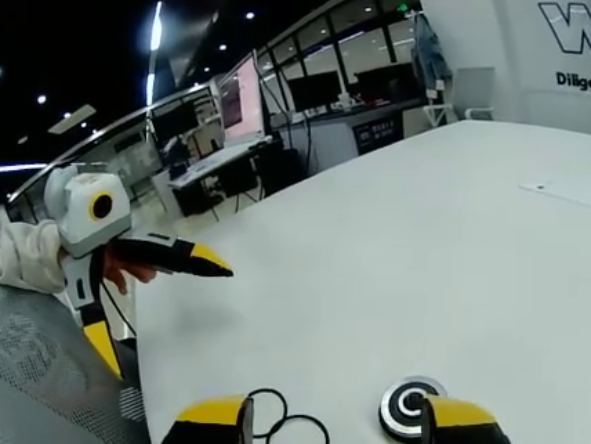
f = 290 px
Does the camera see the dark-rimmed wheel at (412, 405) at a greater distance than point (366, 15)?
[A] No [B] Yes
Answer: [A]
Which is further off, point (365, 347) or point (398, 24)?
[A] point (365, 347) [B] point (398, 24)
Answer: [B]
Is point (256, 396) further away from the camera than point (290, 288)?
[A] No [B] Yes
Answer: [A]
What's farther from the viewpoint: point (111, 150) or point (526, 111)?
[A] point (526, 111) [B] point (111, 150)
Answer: [B]
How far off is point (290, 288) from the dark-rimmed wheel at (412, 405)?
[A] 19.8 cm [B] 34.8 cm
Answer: [A]
